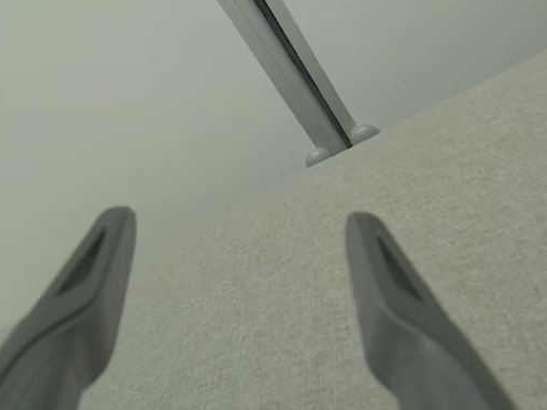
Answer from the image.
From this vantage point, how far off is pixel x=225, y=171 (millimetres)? 769 millimetres or so.
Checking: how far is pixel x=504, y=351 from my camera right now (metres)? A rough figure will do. 0.21 metres or so.
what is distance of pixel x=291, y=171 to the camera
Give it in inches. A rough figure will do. Maybe 30 inches.
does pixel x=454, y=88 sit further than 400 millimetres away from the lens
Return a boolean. True
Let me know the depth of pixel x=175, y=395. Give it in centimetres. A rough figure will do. That's 30 centimetres.
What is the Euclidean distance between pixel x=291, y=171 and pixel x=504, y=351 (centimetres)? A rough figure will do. It's about 56 centimetres.
